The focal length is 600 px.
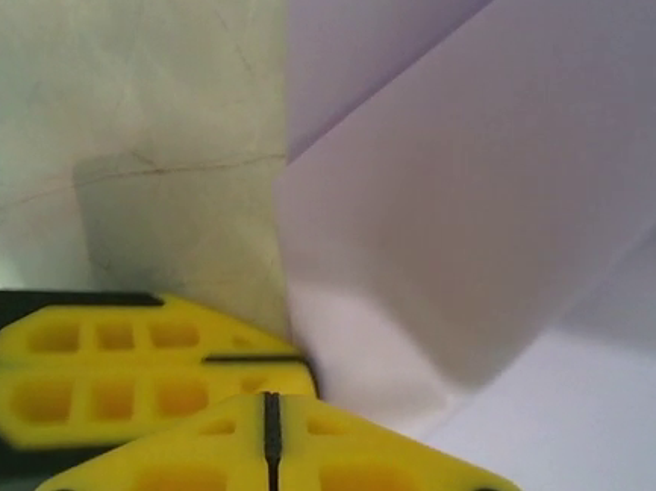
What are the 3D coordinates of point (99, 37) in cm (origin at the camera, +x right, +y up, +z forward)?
(-4.6, 4.2, 11.3)

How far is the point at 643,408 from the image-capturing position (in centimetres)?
10.2

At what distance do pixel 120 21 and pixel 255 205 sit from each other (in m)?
0.044

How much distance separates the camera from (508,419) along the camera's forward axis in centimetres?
11.5

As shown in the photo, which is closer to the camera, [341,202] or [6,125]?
[341,202]

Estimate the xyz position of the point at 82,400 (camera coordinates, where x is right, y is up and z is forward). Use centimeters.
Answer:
(-4.3, -2.7, 10.2)

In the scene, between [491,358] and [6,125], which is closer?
[491,358]

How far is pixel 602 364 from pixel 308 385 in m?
0.053

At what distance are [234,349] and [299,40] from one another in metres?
0.064

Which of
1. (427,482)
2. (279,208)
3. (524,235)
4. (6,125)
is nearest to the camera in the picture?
(427,482)

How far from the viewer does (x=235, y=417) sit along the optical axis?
8.3 centimetres

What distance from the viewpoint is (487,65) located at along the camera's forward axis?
0.278 feet

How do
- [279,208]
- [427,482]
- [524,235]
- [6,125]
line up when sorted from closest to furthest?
[427,482]
[524,235]
[279,208]
[6,125]

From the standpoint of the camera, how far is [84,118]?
126mm

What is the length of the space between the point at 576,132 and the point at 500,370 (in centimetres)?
4.5

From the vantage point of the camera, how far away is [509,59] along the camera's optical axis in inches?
3.27

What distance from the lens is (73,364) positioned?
109mm

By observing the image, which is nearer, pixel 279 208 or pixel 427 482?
pixel 427 482

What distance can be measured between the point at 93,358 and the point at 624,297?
0.092 m

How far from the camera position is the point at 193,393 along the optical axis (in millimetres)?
113

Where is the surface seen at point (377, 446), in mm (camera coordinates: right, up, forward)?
(6, -24, 75)

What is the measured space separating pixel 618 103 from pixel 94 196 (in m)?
0.110

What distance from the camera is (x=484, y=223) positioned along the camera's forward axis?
9.6 cm
